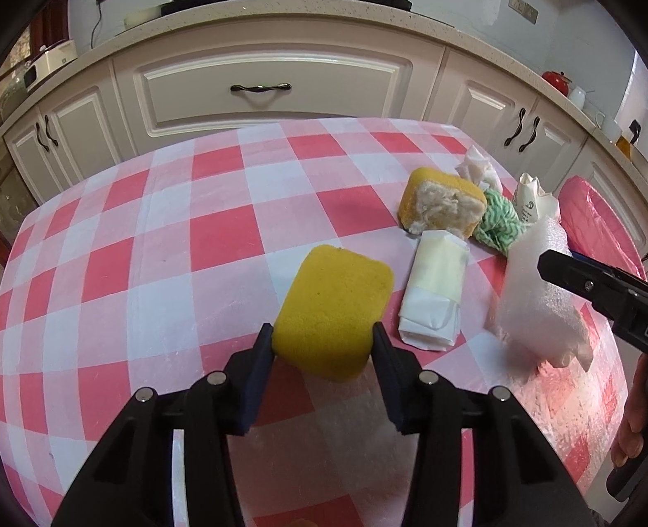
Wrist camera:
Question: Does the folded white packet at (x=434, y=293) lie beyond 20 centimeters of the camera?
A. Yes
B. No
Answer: B

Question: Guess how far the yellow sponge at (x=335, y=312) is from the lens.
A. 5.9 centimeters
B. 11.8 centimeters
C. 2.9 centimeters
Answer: B

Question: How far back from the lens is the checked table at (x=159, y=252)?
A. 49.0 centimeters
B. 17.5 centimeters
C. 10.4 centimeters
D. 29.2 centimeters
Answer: B

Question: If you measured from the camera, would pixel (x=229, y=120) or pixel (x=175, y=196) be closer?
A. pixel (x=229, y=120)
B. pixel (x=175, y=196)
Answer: B

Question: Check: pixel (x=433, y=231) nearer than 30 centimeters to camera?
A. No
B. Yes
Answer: B

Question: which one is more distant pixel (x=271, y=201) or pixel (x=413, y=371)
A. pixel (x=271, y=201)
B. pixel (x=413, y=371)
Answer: A

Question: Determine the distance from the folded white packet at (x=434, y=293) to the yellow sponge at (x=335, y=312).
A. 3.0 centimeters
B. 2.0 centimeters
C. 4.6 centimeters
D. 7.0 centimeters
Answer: D

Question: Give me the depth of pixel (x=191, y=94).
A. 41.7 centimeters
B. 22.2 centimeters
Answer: A

